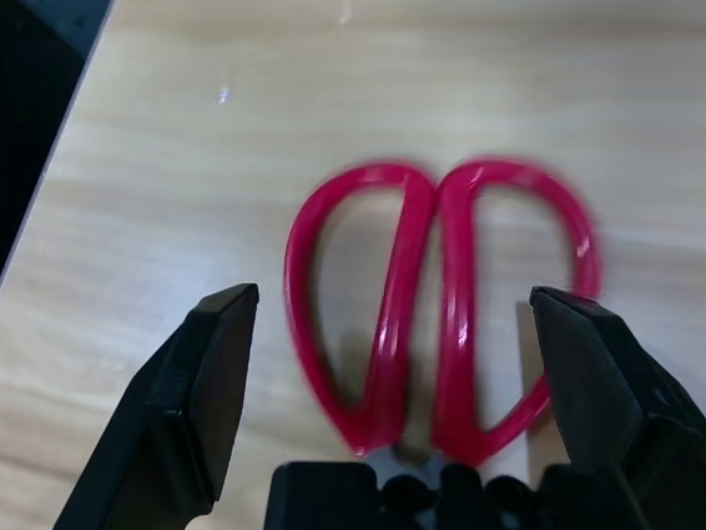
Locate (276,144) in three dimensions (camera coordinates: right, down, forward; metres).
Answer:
(-0.026, -0.041, 0.168)

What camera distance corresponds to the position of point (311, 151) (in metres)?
0.164

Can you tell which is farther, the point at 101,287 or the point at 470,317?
the point at 101,287

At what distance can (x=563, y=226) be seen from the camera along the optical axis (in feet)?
0.444

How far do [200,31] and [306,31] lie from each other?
45 mm

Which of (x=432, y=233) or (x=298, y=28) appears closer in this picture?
(x=432, y=233)

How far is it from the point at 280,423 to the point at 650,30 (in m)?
0.159

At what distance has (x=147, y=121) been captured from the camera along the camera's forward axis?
0.186 meters

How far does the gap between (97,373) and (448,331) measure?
112mm

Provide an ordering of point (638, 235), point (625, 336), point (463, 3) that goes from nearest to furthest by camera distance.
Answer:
1. point (625, 336)
2. point (638, 235)
3. point (463, 3)

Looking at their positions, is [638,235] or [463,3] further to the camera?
[463,3]

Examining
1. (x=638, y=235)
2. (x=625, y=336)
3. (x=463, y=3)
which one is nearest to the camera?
(x=625, y=336)

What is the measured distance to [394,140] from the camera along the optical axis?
15.8 cm

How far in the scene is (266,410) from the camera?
14.1 cm

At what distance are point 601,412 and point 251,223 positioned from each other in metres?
0.115

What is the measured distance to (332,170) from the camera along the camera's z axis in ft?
0.525

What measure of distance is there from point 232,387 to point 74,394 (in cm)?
8.4

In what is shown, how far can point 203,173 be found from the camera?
0.565 ft

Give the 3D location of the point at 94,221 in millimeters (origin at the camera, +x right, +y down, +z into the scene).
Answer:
(-92, -16, 178)

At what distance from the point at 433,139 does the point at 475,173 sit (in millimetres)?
20

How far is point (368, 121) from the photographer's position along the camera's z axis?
0.532 feet

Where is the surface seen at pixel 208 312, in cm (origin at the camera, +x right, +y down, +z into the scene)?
(-3.0, 1.0, 10.3)

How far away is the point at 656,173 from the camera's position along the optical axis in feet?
0.438
